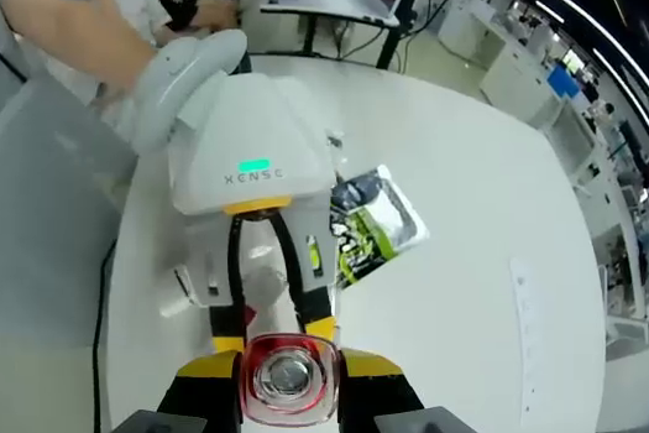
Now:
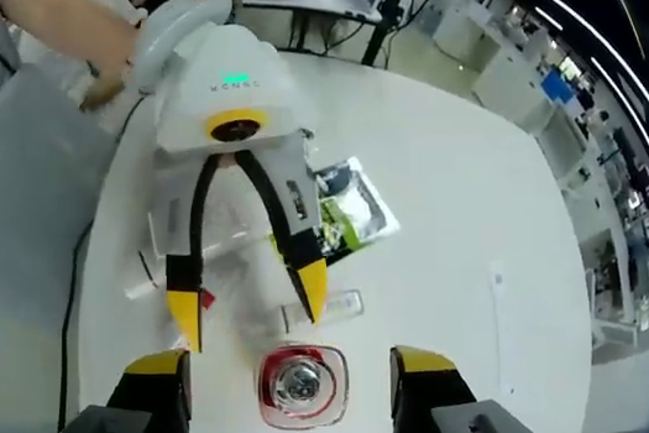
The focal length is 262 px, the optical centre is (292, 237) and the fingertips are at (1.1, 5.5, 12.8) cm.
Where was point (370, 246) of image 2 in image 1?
[402, 254]
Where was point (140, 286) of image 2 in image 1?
[175, 304]
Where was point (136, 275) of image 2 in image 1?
[170, 294]
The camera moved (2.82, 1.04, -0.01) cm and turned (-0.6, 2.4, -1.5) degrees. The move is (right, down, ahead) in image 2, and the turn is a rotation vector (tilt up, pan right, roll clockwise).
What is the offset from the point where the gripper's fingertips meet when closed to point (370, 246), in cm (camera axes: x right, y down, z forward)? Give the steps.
In image 1: (402, 254)
Lens distortion: too large to triangulate
Depth by eye ≈ 31.2 cm
Right of the camera ≈ 9.5 cm
Down from the camera ≈ 1.1 cm
From the fingertips = (right, down, depth) - fingertips = (9.5, 1.1, 31.2) - (1.1, 5.5, 12.8) = (8.4, -4.4, 18.4) cm
Would closing now pinch that exact spot? no
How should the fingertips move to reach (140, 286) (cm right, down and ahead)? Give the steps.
In image 1: (175, 304)
Lens distortion: too large to triangulate
Depth by eye ≈ 22.5 cm
Right of the camera ≈ -15.1 cm
Down from the camera ≈ 4.8 cm
From the fingertips = (right, down, depth) - fingertips = (-15.1, 4.8, 22.5) - (1.1, 5.5, 12.8) = (-16.2, -0.7, 9.7) cm
Would closing now pinch that exact spot? no
